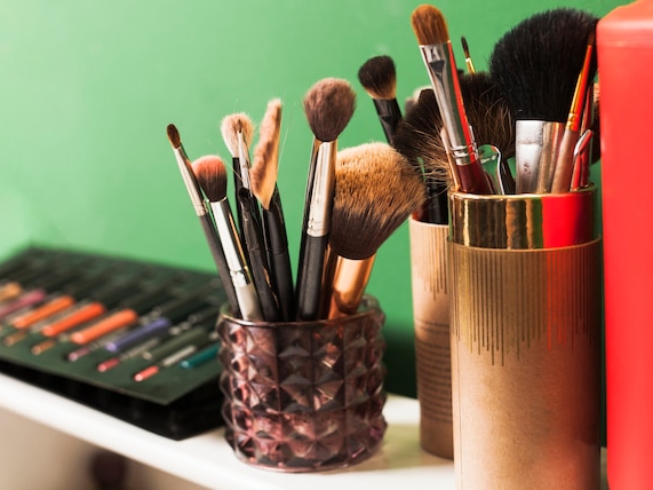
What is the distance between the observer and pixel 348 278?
547 millimetres

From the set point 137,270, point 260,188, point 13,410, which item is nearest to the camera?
point 260,188

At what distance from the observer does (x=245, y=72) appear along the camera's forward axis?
76cm

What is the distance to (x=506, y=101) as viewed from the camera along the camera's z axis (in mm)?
466

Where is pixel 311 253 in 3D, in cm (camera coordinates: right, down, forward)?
(-1, 0, 53)

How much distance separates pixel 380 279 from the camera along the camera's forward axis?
705mm

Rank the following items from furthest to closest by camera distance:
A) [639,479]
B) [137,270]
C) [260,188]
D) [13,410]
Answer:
[137,270], [13,410], [260,188], [639,479]

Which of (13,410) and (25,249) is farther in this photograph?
(25,249)

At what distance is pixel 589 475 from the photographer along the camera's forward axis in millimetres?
471

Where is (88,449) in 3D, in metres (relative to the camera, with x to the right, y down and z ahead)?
(-0.20, 0.17, 0.80)

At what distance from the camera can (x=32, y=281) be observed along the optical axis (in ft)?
3.05

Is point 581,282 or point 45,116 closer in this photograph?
point 581,282

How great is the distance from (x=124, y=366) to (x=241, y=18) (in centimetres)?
28

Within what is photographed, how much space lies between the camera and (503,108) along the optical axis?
0.47m

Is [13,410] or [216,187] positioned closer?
[216,187]

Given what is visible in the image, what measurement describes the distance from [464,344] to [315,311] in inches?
4.6

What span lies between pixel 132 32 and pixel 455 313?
502mm

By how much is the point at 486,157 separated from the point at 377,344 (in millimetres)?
160

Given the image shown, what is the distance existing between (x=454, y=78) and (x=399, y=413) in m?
0.29

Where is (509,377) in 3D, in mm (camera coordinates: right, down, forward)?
(86, 62, 451)

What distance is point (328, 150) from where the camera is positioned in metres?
0.50

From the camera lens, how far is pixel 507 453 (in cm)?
46

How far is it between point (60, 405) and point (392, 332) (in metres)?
0.24
